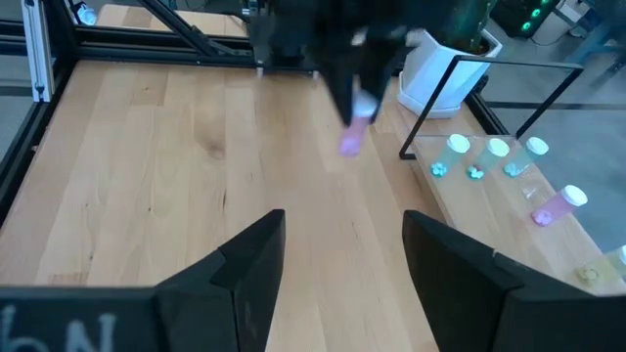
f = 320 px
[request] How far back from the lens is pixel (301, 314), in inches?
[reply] 13.3in
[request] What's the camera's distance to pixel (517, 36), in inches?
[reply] 126.0in
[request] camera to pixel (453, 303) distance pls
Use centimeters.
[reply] 7.5cm
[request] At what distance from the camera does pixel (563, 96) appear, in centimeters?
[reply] 252.7cm
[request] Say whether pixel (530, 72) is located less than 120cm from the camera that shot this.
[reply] no
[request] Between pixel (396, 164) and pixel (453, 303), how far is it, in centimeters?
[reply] 44.5cm
